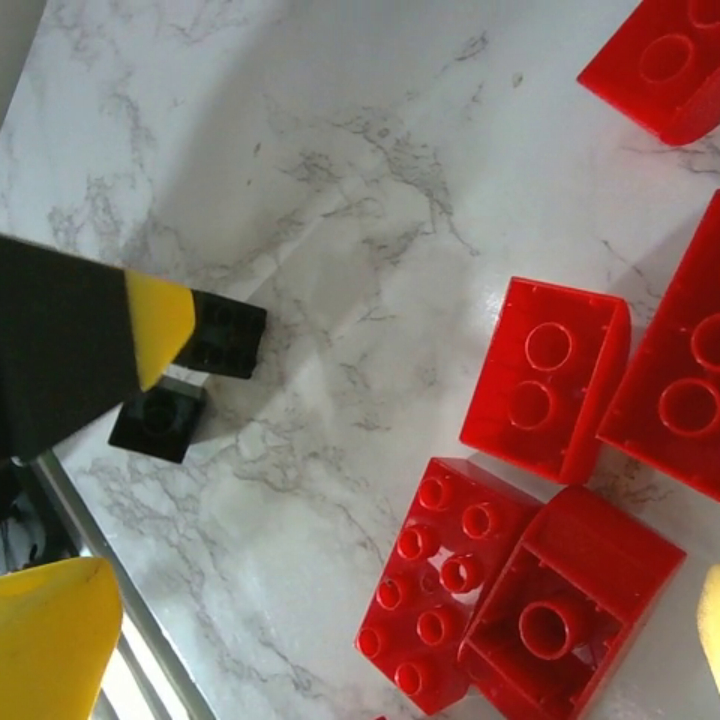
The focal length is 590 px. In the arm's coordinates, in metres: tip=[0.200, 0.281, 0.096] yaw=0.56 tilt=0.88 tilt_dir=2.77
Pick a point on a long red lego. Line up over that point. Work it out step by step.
Long red lego: pixel (464, 524)
Going straight down, the gripper lands at: (558, 565)
Error right in the picture ~ -0.024 m
Error up in the picture ~ 0.008 m
Picture right, in the arm's axes = (cos(yaw), sin(yaw)) = (cos(0.56), sin(0.56)) = (0.847, 0.531)
Picture up, in the arm's axes = (-sin(yaw), cos(yaw)) = (-0.531, 0.847)
Move = error right * picture right + error up * picture up = -0.024 * (0.847, 0.531) + 0.008 * (-0.531, 0.847) = (-0.025, -0.006) m
Target = tip + move = (0.200, 0.281) + (-0.025, -0.006) = (0.175, 0.275) m
Distance to move = sqrt((-0.025)**2 + (-0.006)**2) = 0.026 m
Lined up to begin with (within 0.02 m)? 0.026 >= 0.02, so no
